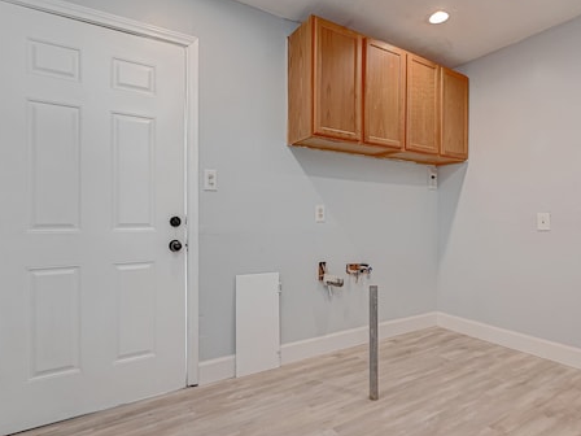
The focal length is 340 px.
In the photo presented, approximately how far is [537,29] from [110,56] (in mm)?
2984

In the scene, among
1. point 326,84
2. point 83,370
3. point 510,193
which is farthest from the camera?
point 510,193

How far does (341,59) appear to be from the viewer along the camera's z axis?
7.60 feet

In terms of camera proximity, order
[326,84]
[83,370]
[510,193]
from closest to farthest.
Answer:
1. [83,370]
2. [326,84]
3. [510,193]

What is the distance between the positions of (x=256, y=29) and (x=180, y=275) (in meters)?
1.75

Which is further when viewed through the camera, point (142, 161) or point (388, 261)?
point (388, 261)

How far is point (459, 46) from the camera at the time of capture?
2773 millimetres

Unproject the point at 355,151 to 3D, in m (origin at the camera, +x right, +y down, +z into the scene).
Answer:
(0.53, -0.54, 2.70)

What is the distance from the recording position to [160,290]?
2043 mm

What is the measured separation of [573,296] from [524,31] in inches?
79.5

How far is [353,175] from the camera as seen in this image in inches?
111

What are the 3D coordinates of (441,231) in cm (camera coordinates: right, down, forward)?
(150, 13, 327)

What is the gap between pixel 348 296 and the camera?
2738 mm

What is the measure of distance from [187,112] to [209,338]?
4.71 ft

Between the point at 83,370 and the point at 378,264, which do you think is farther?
the point at 378,264

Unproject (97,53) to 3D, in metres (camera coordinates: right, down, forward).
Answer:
(-1.05, -0.90, 1.89)

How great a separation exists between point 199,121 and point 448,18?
75.6 inches

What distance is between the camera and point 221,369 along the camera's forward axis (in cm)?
219

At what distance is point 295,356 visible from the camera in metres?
2.47

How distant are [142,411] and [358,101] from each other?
7.65 feet

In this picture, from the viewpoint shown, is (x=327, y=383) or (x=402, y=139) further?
(x=402, y=139)

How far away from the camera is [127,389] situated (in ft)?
6.36

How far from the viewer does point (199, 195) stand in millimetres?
2159
